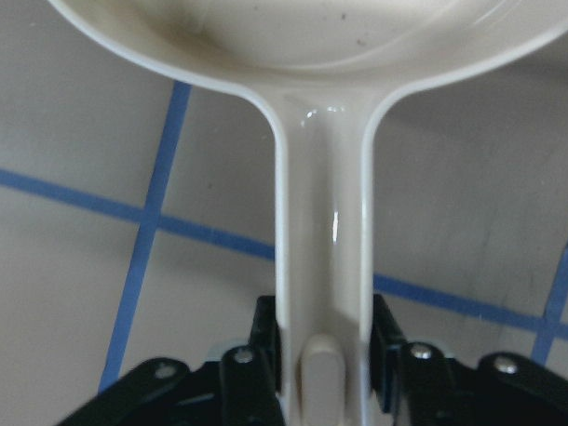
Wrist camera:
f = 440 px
depth from camera for the spot at pixel (358, 192)
Give it in centimetres. Digits only. -> 14.4
what's the real distance the spot at pixel (7, 208) to the spot at pixel (160, 94)
Give it in centimetres. Digits only. -> 11.3
Give the depth of the spot at pixel (160, 94) relative to the camera. Give it in centimetres. Digits only. -> 25.0
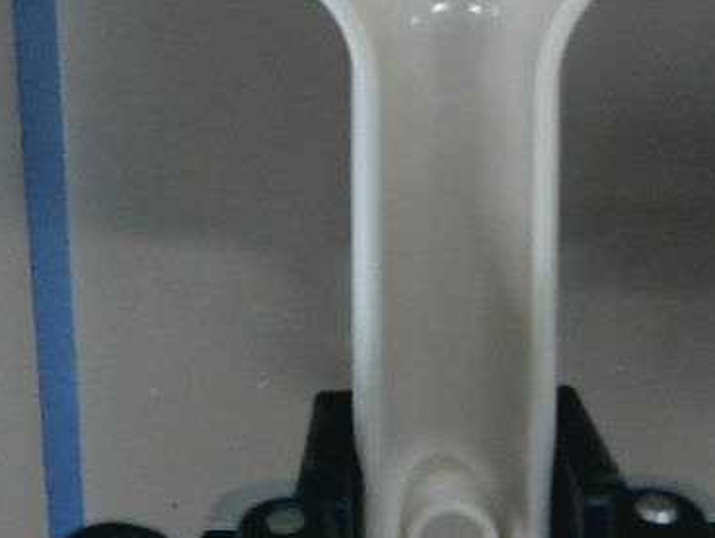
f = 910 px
depth from camera for the spot at pixel (482, 160)
Give it in centimetres. Digits only. -> 15.2
what's the real distance the spot at pixel (700, 53) to the spot at pixel (577, 80)
Give it in centimetres. Digits only. -> 2.7
Give the depth of the spot at pixel (700, 53) relative to the camera. Give it in centimetres. Digits only. -> 19.2
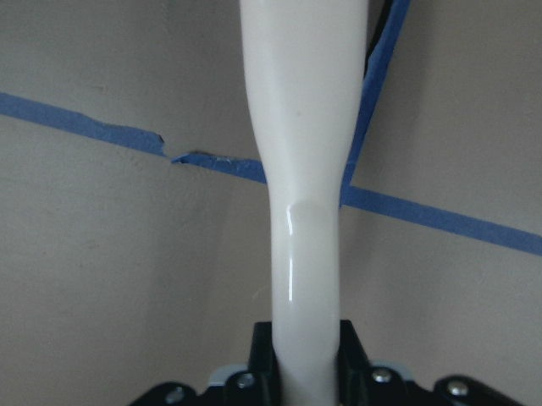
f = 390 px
depth from camera for the spot at pixel (430, 108)
Give it in centimetres. Digits only. -> 17.2
what's the real distance the spot at pixel (101, 259) to the spot at pixel (251, 82)
Give it in centimetres. Digits only. -> 12.8
Give the depth of the spot at pixel (81, 50) relative to the camera. Give it in centimetres. Digits only. -> 17.0
